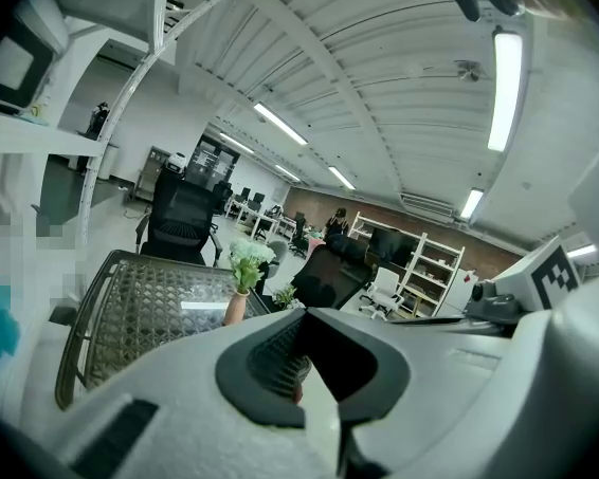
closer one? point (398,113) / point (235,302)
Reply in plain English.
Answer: Point (235,302) is the nearer one.
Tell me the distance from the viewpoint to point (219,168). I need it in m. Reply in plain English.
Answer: Point (219,168) sits about 4.51 metres away.
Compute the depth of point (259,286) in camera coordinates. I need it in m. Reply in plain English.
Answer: The camera is 1.08 metres from point (259,286).
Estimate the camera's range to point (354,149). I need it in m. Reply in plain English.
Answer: It's about 2.99 metres away.
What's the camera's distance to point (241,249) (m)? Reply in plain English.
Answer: Approximately 0.42 metres.
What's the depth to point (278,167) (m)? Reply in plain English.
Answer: 4.91 metres.
